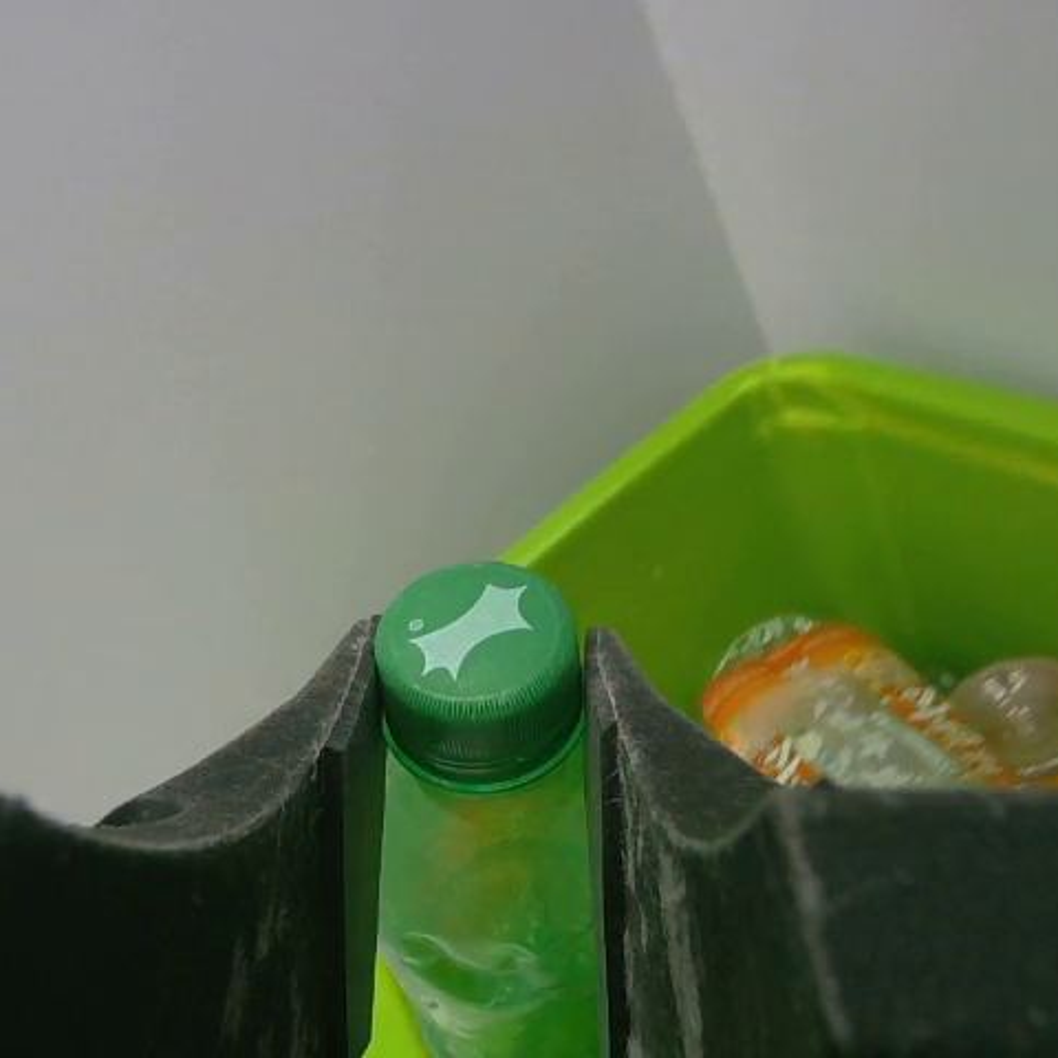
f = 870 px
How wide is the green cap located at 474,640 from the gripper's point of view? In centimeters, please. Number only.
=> 2.8
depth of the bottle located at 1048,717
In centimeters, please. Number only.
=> 32.6
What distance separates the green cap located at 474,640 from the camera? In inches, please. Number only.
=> 4.8
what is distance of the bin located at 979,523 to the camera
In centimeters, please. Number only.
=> 34.0
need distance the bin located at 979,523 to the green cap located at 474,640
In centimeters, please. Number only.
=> 28.6
